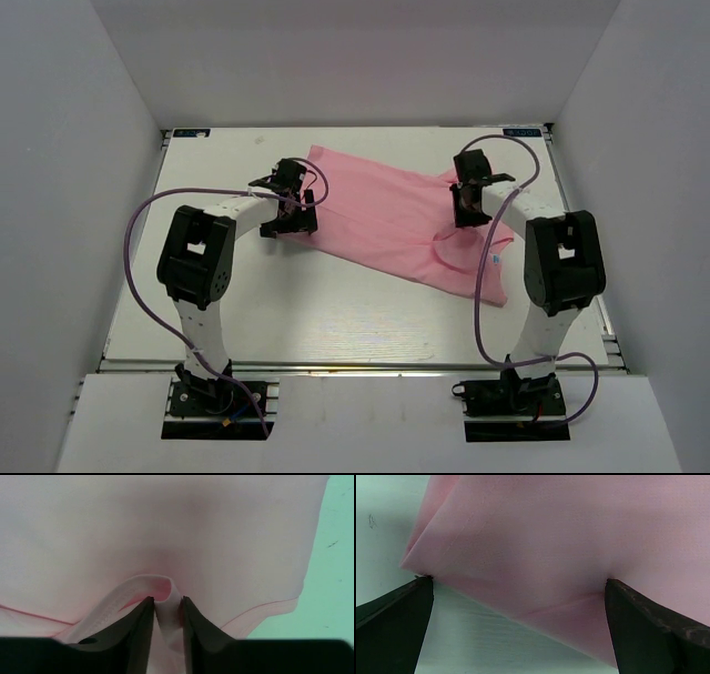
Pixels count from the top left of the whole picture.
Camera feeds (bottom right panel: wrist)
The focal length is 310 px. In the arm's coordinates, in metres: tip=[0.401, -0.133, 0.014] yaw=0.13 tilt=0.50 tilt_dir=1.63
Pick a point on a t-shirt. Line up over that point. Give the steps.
T-shirt: pixel (597, 476)
Going straight down, the gripper lands at: (517, 584)
Offset right in the image ≈ 0.035 m
Offset up in the image ≈ 0.051 m
Image right, in the arm's axes = (cos(yaw), sin(yaw)) = (cos(0.13), sin(0.13)) = (0.992, 0.130)
Image up, in the arm's axes = (-sin(yaw), cos(yaw)) = (-0.130, 0.992)
Move = offset right × image right + offset up × image up = 0.035 × (0.992, 0.130) + 0.051 × (-0.130, 0.992) = (0.028, 0.055) m
Target = tip + move = (0.401, -0.133) + (0.028, 0.055) = (0.429, -0.078) m
Distance to move = √(0.028² + 0.055²) = 0.062 m
Already lined up (within 0.02 m)? 0.062 ≥ 0.02, so no
